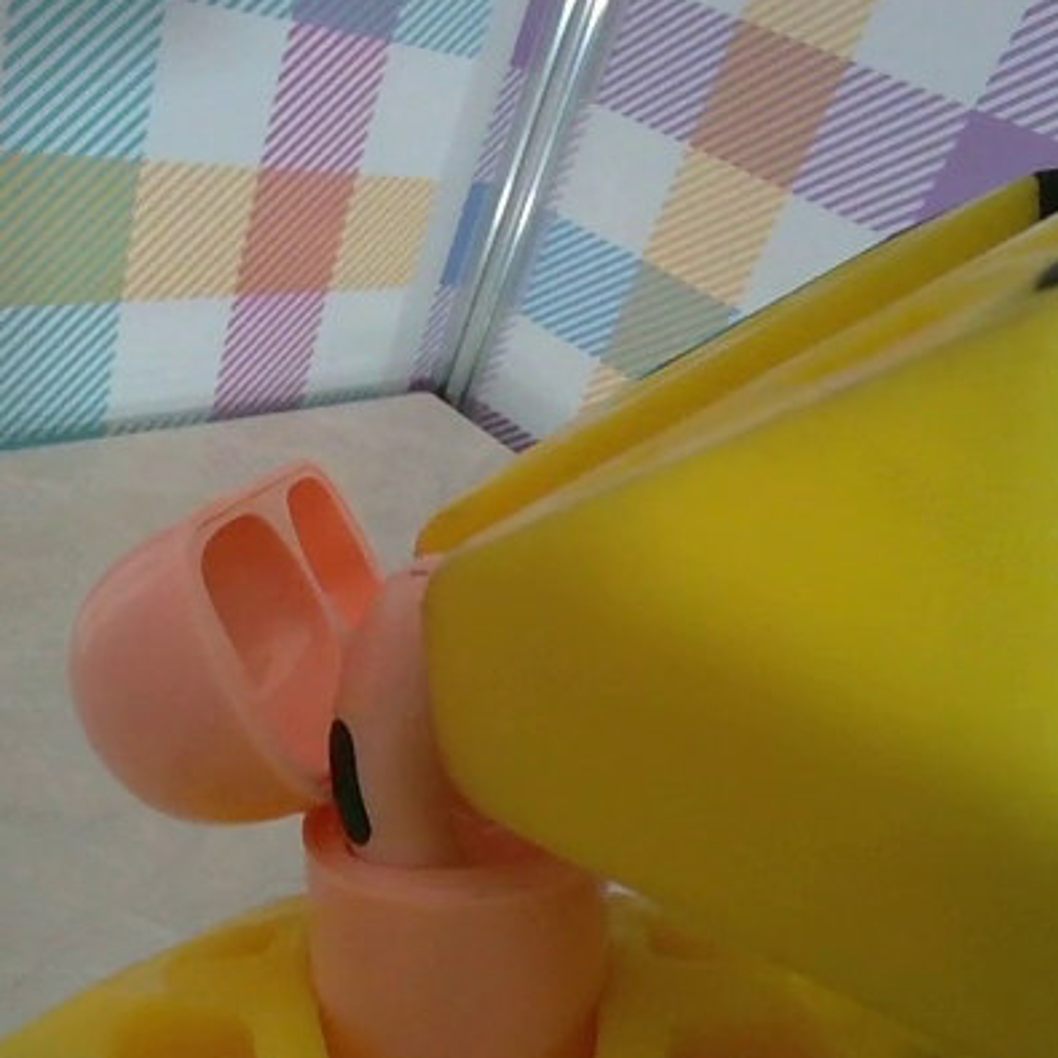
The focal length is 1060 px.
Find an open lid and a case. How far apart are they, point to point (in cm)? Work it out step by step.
Open lid: pixel (218, 657), depth ≈ 6.0 cm
Case: pixel (445, 1019), depth ≈ 6.4 cm
Difference across the image ≈ 2.6 cm
Depth difference = 6.4 − 6.0 = 0.4 cm
Distance = √(difference across the image² + depth difference²) = √(2.6² + 0.4²) = 2.6 cm
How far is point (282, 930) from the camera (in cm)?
7.8
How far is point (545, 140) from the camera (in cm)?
81.6
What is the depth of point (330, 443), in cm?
75.1
